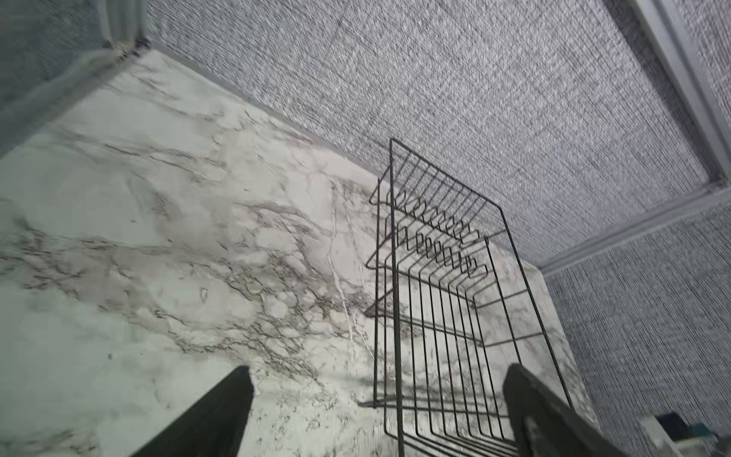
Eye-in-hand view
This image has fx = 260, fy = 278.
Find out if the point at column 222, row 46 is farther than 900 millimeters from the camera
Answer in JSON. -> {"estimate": false}
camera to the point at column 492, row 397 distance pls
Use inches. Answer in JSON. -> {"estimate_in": 18.1}
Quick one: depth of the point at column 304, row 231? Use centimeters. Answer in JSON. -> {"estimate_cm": 40.4}
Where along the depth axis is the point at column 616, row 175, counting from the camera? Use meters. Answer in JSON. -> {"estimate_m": 0.634}
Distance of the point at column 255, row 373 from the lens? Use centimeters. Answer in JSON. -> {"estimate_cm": 28.0}
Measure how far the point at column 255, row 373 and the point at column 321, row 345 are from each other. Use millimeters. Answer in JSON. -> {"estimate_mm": 83}
